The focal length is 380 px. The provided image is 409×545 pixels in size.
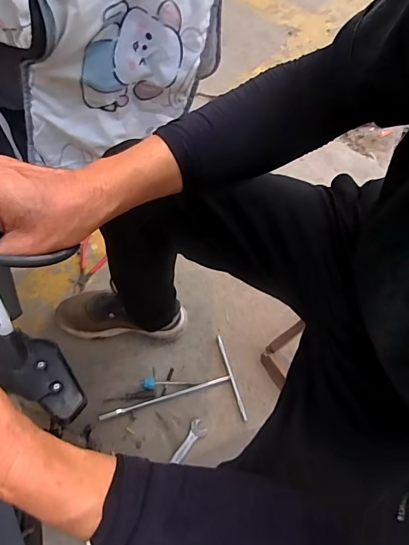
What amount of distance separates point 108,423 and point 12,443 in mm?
588

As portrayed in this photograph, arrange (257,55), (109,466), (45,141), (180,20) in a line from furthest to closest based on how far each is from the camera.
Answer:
1. (257,55)
2. (45,141)
3. (180,20)
4. (109,466)

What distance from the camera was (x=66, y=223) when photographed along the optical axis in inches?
11.56

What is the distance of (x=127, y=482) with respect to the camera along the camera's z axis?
0.26 metres

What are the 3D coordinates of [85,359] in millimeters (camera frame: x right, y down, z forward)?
(-257, 187, 828)

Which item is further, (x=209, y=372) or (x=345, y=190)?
(x=209, y=372)

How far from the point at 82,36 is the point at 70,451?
526mm

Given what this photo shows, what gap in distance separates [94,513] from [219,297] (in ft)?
2.33

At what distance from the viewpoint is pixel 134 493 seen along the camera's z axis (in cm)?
25.8

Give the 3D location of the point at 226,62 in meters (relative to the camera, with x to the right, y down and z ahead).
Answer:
(0.075, -0.705, 1.292)

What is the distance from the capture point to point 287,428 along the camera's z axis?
0.42m

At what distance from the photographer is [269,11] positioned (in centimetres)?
146.6

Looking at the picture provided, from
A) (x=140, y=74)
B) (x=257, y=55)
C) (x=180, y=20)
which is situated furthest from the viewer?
(x=257, y=55)

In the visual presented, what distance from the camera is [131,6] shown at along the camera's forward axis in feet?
1.75

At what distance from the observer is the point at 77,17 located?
1.640ft

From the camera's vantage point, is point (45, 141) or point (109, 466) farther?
point (45, 141)

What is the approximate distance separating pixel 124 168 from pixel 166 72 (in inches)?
15.10

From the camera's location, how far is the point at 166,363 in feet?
2.78

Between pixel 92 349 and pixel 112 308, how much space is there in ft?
0.40

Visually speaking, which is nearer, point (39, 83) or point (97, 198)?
point (97, 198)

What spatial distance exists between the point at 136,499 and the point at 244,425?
0.59 metres

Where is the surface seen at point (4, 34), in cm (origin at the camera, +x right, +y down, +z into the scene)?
(-28.5, -34.0, 54.9)

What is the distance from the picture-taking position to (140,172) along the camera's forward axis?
319mm
